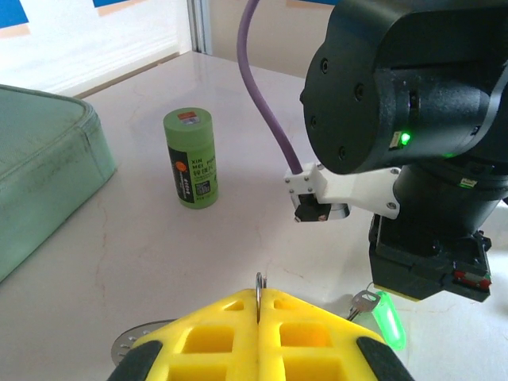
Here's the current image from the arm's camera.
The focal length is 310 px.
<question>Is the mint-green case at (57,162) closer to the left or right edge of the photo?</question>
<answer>Left.</answer>
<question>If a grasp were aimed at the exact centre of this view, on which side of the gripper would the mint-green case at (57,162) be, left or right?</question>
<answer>Left.</answer>
